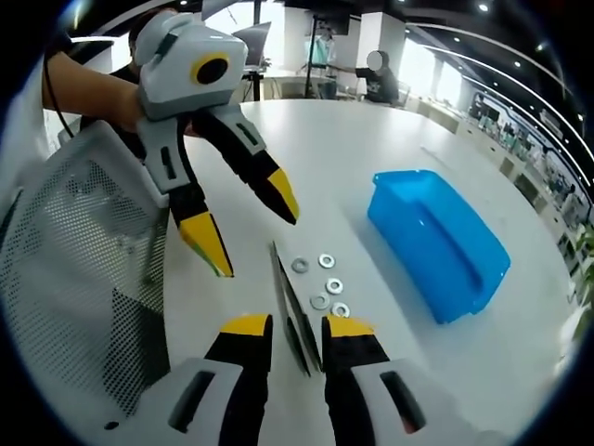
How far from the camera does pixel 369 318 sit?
14.3 centimetres

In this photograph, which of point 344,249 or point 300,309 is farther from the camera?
point 344,249

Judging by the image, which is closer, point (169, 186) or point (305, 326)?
point (169, 186)

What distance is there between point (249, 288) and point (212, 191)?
5.79 inches

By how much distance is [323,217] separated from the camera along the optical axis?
0.22 metres

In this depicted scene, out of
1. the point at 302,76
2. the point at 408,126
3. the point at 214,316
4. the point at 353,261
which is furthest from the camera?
the point at 302,76

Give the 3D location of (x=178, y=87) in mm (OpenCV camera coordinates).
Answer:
(-78, -91, 86)

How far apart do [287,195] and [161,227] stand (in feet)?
0.56

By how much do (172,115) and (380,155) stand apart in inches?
14.03

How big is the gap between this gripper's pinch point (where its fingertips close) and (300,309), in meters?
0.02

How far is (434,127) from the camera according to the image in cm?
69.3

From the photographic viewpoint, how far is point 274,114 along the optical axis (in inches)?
19.03

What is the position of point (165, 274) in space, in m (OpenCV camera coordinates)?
(-0.127, 0.045, 0.154)

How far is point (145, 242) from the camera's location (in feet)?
0.59

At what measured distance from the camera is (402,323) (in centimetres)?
13.8

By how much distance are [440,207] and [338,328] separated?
0.763 ft

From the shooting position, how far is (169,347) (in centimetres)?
11.0

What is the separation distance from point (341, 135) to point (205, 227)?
383 millimetres

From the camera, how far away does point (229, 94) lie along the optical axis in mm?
126

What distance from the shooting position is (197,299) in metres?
0.14

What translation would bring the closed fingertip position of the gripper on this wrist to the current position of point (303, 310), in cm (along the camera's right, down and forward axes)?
(0.0, 0.4, 2.0)

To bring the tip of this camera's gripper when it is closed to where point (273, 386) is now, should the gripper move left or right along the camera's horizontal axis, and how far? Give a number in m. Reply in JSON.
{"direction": "left", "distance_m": 0.021}

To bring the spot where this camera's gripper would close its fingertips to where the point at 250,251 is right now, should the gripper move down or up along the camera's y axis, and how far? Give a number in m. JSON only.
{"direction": "up", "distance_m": 0.040}

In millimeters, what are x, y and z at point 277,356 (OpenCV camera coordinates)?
(-15, 93, 120)

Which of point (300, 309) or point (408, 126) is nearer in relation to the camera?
point (300, 309)

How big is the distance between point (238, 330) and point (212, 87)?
0.16 meters

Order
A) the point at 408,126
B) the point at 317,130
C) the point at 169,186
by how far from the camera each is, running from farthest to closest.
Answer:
the point at 408,126, the point at 317,130, the point at 169,186
